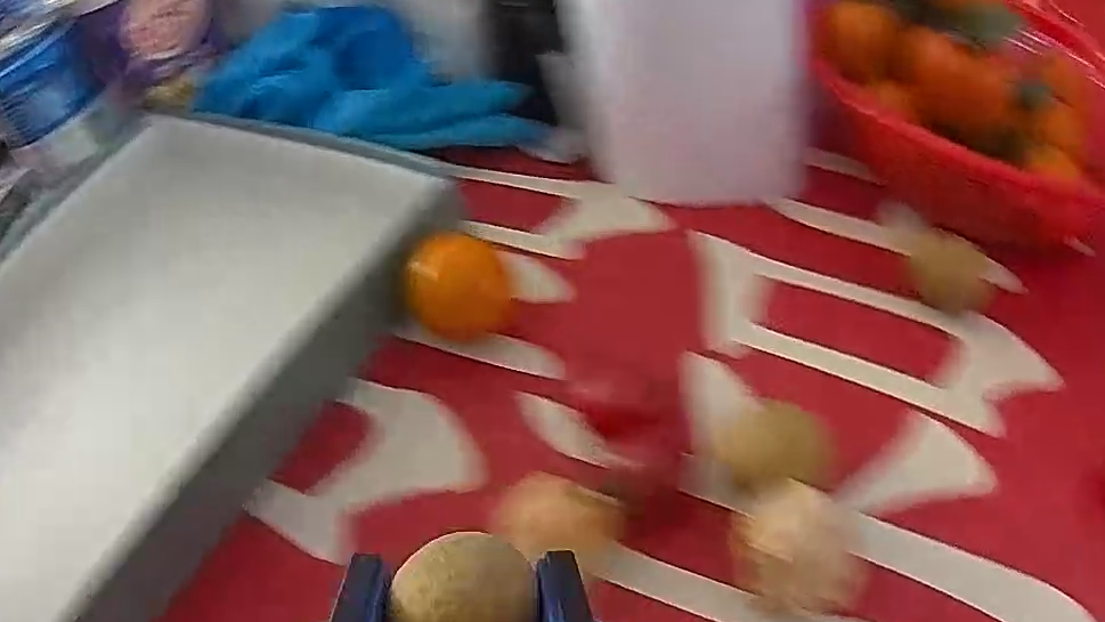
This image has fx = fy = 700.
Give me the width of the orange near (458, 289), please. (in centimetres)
3.1
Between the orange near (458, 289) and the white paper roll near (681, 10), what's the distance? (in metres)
0.111
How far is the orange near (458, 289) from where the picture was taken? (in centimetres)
20.3
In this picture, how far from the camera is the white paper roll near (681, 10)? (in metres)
0.185
